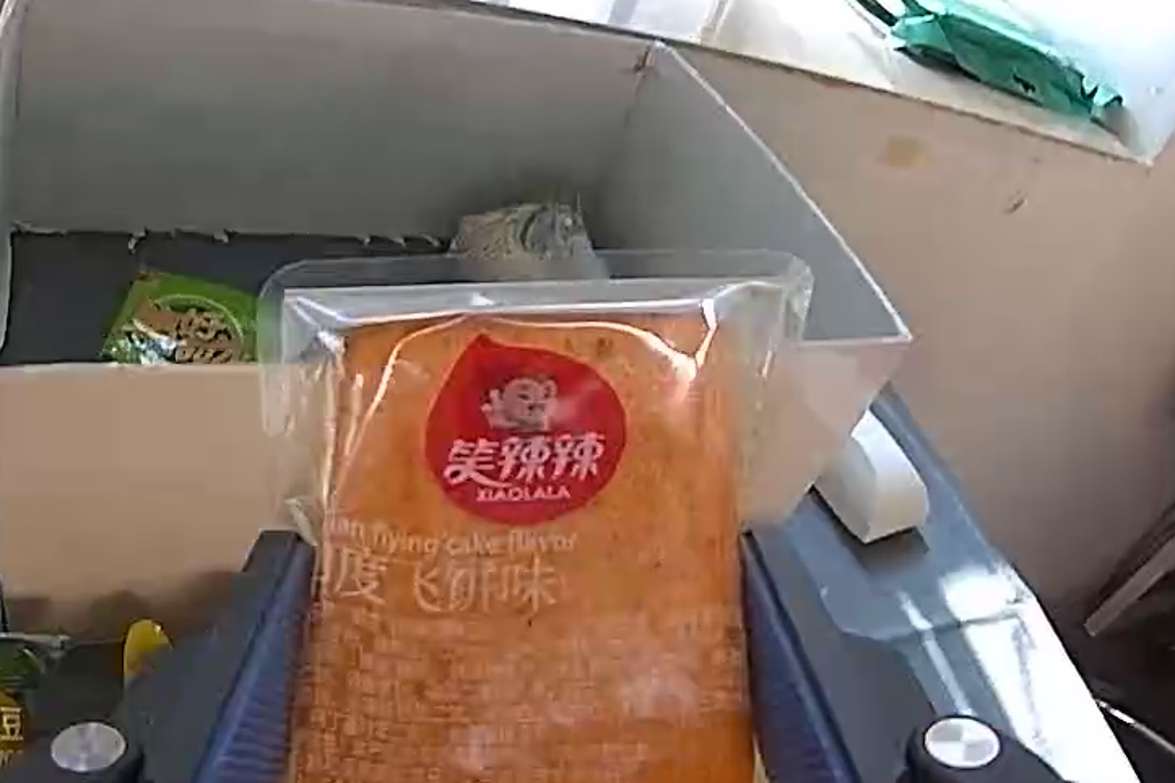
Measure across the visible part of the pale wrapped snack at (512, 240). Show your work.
Physical span ≈ 6.2 cm
Edge pixels: (452, 242), (590, 239)
Span in the image = √((590 − 452)² + (242 − 239)²) = 138 px
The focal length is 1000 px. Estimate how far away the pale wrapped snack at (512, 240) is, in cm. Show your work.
Distance from the camera = focal length × physical span / span in the image = 1000 × 6.2 / 138 = 44.9 cm
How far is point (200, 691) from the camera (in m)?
0.09
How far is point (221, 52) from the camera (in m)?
0.37
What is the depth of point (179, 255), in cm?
41.3
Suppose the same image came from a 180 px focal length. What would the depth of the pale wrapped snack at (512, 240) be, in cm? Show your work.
Distance from the camera = focal length × physical span / span in the image = 180 × 6.2 / 138 = 8.1 cm
